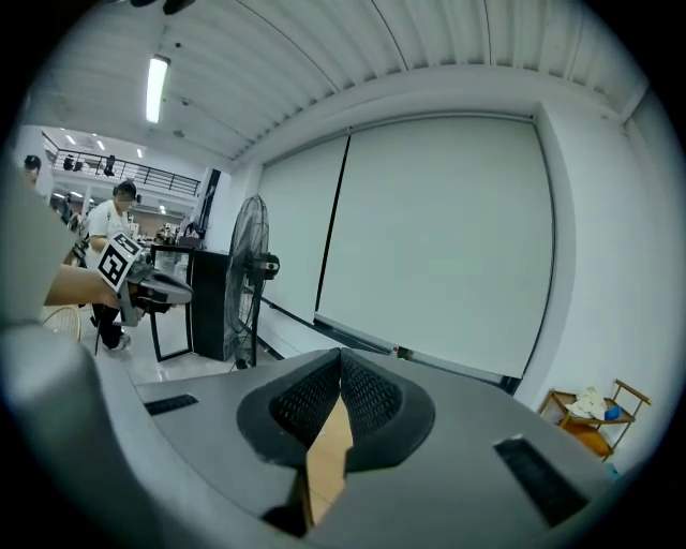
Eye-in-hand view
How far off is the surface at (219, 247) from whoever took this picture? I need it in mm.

I'd estimate 2763 mm.

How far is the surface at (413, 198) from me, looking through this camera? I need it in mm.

The surface at (413, 198) sits about 1093 mm away.

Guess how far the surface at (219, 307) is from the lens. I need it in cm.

It's about 123 cm away.

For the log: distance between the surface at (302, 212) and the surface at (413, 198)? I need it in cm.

Straight line: 116 cm.

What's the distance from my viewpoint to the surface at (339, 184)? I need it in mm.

Roughly 1467 mm from the viewpoint.

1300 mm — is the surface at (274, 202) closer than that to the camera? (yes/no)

no

